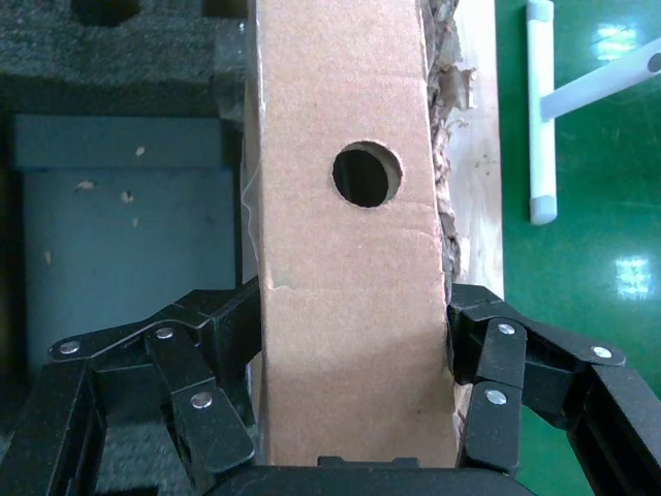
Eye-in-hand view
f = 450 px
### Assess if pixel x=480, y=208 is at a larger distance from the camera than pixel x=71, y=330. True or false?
True

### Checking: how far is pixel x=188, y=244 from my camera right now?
0.37 m

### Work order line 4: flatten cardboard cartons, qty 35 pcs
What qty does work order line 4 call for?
Line 4 calls for 35 pcs.

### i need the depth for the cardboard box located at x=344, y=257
0.12 m

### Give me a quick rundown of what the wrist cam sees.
A black two-finger gripper is around a brown cardboard piece with a round hole and a ragged right side. There's a dark recessed area with small bits of debris on the left. On the right there's a shiny green floor with a white tubular frame piece on it.

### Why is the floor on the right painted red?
It's green, not red.

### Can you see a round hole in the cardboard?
Yes, there's a round hole cut in it.

